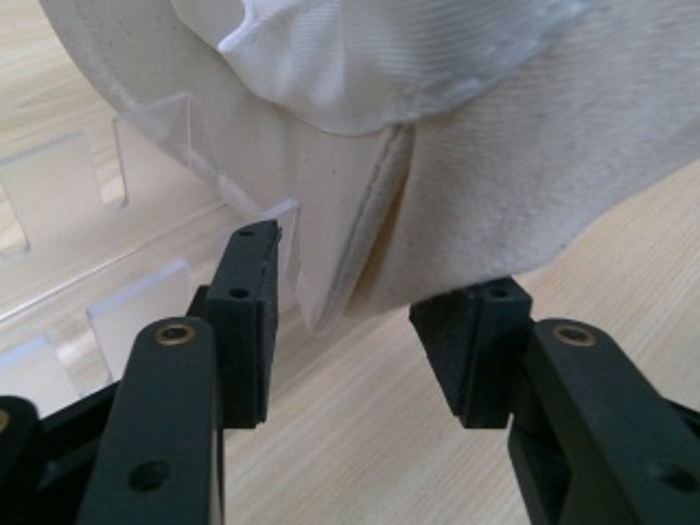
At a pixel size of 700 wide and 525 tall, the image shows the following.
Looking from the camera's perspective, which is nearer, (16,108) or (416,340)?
(416,340)

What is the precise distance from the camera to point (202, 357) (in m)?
0.068

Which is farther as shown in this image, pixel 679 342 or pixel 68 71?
pixel 68 71

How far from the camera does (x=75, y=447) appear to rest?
6.3cm

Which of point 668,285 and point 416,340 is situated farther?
point 668,285

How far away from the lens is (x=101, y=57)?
0.166 meters

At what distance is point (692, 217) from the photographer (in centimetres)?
27.9

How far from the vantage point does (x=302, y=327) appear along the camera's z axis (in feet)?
0.648

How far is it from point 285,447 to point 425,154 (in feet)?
0.427

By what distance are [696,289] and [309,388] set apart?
0.662 feet

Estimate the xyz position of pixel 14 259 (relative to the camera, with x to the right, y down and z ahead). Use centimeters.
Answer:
(-12.0, -0.1, 16.0)

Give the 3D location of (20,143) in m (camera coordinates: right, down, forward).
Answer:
(-0.166, -0.060, 0.227)

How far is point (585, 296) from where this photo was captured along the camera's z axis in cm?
23.3

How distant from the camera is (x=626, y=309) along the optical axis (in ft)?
0.766

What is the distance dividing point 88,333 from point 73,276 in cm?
2.6

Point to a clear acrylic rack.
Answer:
(16, 208)

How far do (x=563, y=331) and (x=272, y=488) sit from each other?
0.399 feet

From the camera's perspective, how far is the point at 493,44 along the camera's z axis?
0.075m
